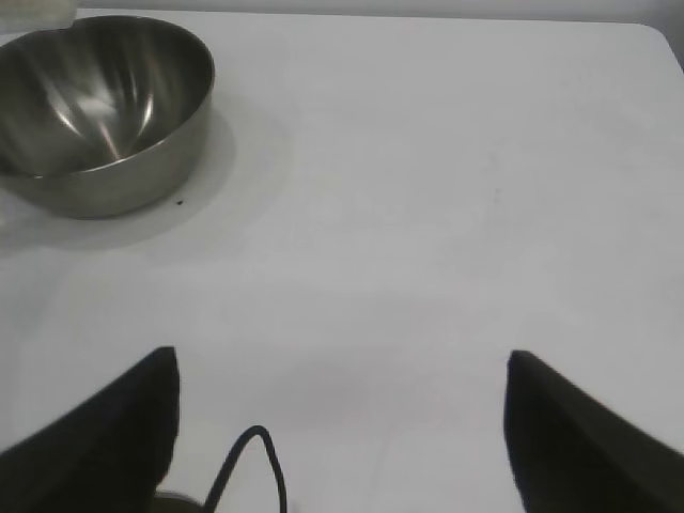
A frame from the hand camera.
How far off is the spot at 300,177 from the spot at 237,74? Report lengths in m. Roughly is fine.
The distance of the spot at 237,74 from the spot at 300,177 is about 0.16 m.
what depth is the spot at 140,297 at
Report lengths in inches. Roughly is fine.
The spot at 140,297 is at a depth of 15 in.
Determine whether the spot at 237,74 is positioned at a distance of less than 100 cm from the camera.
Yes.
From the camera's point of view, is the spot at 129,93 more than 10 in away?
Yes.
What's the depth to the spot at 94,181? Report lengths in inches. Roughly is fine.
The spot at 94,181 has a depth from the camera of 14 in.
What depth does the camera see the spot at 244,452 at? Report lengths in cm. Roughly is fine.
The z-distance from the camera to the spot at 244,452 is 31 cm.
